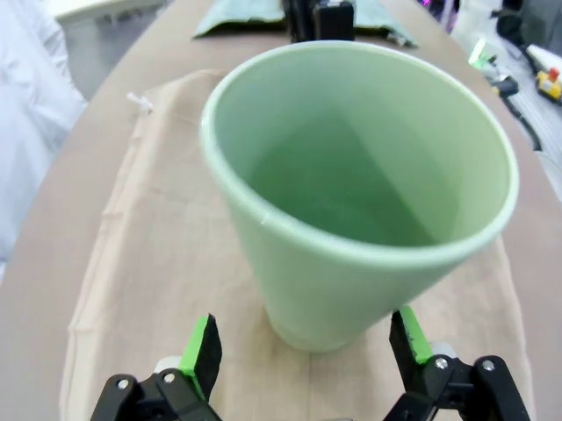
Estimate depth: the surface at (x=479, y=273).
8.4 inches
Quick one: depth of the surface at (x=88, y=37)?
93.0 inches
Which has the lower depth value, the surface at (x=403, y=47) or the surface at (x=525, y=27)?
The surface at (x=403, y=47)
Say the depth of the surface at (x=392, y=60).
3.9 inches
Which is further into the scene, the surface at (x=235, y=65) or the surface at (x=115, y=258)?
The surface at (x=235, y=65)
